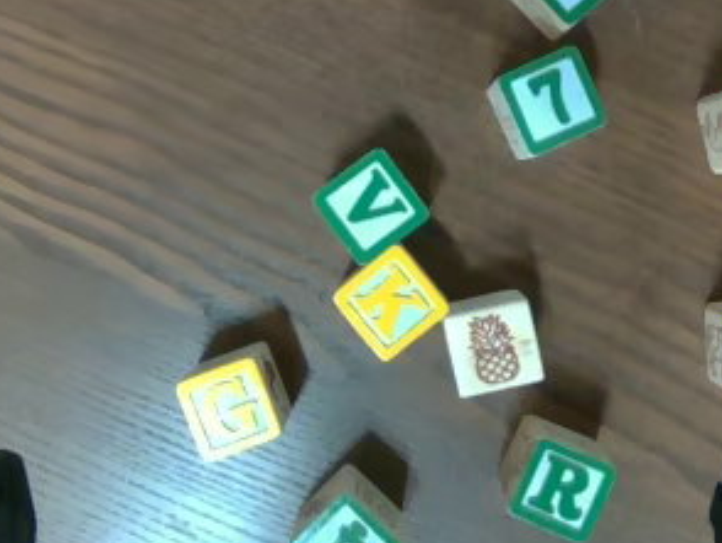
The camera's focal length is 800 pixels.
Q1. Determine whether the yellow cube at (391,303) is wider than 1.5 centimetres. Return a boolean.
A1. True

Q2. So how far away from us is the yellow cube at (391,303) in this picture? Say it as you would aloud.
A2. Twenty-eight centimetres.

